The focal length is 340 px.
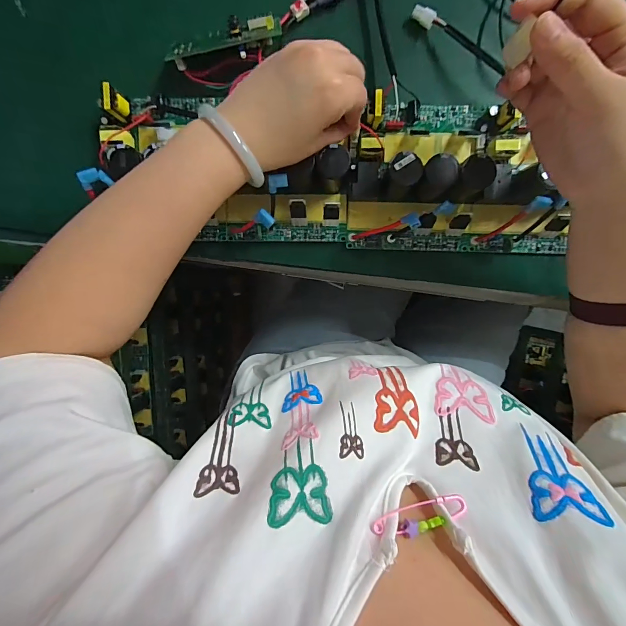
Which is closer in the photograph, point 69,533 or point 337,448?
point 69,533

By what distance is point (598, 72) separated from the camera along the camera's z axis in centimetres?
19.1

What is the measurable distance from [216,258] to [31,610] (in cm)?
29.2

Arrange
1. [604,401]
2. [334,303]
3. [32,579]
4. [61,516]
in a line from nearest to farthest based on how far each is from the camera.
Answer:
1. [32,579]
2. [61,516]
3. [604,401]
4. [334,303]

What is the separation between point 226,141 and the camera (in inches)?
9.13

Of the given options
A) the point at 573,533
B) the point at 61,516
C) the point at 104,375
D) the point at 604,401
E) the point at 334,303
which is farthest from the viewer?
the point at 334,303

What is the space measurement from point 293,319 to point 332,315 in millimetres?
73

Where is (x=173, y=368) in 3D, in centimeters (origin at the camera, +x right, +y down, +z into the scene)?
(-27.7, 11.0, 68.1)

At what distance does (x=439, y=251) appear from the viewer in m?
0.35

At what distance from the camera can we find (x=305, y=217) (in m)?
0.34

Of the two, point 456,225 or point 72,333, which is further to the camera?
point 456,225

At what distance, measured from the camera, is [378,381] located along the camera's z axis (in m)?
0.26

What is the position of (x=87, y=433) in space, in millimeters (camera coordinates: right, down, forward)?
(-125, 67, 192)

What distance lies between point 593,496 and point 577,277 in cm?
16.2

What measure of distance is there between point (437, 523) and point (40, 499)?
8.02 inches

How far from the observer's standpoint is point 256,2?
0.35m

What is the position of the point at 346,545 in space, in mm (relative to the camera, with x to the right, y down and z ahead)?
(17, 122, 181)

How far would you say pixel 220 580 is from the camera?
15.3cm

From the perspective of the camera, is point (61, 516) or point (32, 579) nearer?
point (32, 579)

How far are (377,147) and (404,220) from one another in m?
0.07

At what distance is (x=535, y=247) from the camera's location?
340mm

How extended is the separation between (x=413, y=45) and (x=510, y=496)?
0.39 m

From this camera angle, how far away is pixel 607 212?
233 mm
